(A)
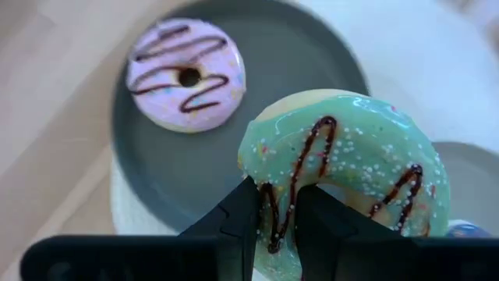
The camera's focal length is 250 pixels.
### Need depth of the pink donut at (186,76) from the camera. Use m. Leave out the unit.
0.179

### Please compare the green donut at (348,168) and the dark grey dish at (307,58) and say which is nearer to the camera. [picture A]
green donut

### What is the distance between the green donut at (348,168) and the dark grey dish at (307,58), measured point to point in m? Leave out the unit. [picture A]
0.153

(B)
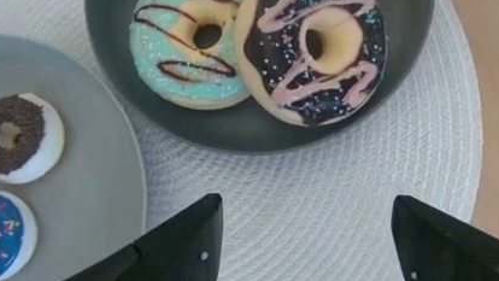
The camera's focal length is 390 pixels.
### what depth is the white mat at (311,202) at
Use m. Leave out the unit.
0.214

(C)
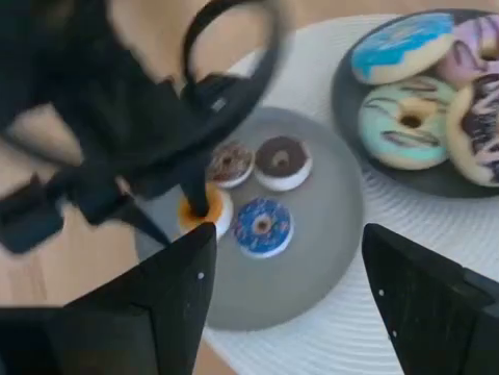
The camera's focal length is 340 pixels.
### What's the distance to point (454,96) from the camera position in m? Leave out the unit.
0.262

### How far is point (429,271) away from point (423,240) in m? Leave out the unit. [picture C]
0.204

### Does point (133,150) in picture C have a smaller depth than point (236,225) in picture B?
Yes.

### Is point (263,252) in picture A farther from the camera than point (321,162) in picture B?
No.

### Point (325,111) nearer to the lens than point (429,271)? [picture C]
No.

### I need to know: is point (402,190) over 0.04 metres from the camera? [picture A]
Yes.

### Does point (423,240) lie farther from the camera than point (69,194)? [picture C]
Yes.

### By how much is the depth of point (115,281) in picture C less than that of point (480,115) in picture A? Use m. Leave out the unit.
0.149

